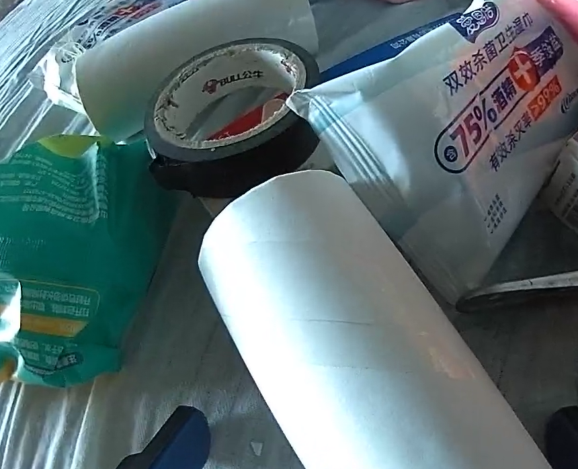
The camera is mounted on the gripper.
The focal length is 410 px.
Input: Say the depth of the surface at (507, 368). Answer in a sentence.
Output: I'd estimate 0.100m.
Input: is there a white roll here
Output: Yes
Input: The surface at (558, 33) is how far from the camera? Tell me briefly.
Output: Close to 0.110m.
